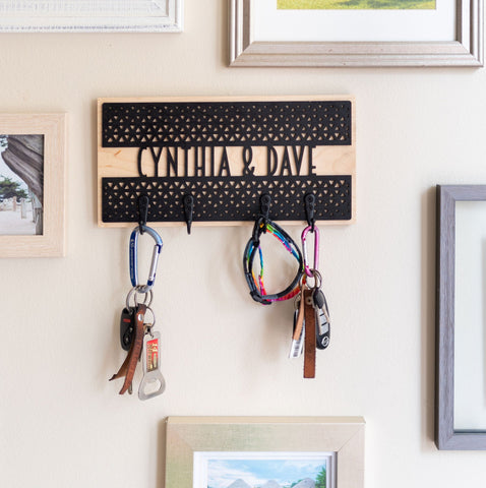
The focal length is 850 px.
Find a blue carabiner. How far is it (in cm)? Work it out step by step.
Location: (136, 258)
Opposite edges: (142, 292), (145, 226)
Span in pixels = sqrt((145 - 142)**2 + (292 - 226)**2) = 66 px
Physical span ~ 7.8 cm
Distance from the camera = focal length * physical span / span in pixels = 850 * 7.8 / 66 = 100.5 cm
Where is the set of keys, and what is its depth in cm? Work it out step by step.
Location: (140, 327)
Opposite edges: (140, 399), (142, 226)
Span in pixels = sqrt((142 - 140)**2 + (399 - 226)**2) = 173 px
Physical span ~ 20.5 cm
Distance from the camera = focal length * physical span / span in pixels = 850 * 20.5 / 173 = 100.7 cm
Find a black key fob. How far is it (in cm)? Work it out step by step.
Location: (322, 327)
Opposite edges: (321, 348), (324, 302)
Span in pixels = sqrt((324 - 321)**2 + (348 - 302)**2) = 46 px
Physical span ~ 5.3 cm
Distance from the camera = focal length * physical span / span in pixels = 850 * 5.3 / 46 = 97.9 cm
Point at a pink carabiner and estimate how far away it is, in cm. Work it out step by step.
Location: (315, 249)
Opposite edges: (310, 226), (310, 277)
Span in pixels = 277 - 226 = 51 px
Physical span ~ 6.1 cm
Distance from the camera = focal length * physical span / span in pixels = 850 * 6.1 / 51 = 101.7 cm
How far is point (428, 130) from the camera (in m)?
1.026
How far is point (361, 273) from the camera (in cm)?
102.9
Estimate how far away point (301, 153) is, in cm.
101.2
